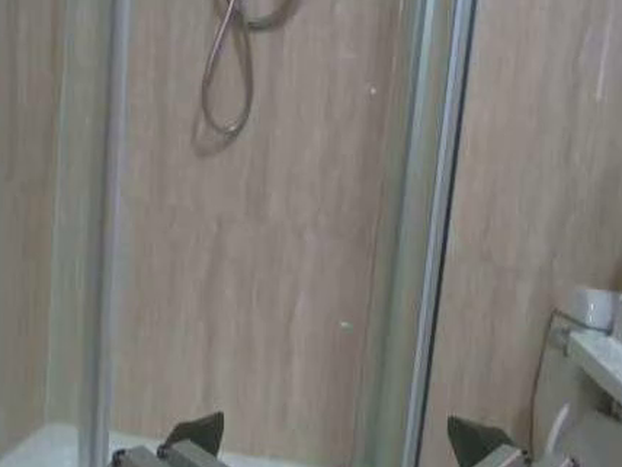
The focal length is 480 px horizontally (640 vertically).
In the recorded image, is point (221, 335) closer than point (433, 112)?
No

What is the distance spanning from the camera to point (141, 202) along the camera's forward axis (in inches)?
44.93

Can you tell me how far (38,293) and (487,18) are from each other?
116.0cm

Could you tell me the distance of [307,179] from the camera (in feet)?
3.79

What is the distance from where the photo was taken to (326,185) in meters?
1.16

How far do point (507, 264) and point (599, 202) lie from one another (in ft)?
0.84

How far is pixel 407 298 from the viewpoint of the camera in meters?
0.82

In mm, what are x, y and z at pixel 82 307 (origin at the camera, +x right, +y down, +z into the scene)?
(-197, 48, 409)

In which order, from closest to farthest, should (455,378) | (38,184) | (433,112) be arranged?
(433,112), (38,184), (455,378)

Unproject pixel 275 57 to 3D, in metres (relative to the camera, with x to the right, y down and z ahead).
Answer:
(-0.082, -0.312, 1.147)

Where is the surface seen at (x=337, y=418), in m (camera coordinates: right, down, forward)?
(0.069, 0.343, 1.162)

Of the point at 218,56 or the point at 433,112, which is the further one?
the point at 218,56

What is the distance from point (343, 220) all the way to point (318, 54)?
0.30 m

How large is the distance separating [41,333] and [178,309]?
1.043 feet

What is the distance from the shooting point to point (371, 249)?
3.812ft

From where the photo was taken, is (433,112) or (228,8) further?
(228,8)

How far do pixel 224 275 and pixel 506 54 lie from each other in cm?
79.4

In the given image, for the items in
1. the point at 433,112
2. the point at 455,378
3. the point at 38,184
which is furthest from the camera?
the point at 455,378

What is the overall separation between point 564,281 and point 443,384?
36.0 centimetres

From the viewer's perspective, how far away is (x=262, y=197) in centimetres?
115.2

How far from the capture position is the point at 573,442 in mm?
927

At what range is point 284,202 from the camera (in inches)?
45.44

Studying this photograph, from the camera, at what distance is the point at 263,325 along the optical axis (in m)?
1.16
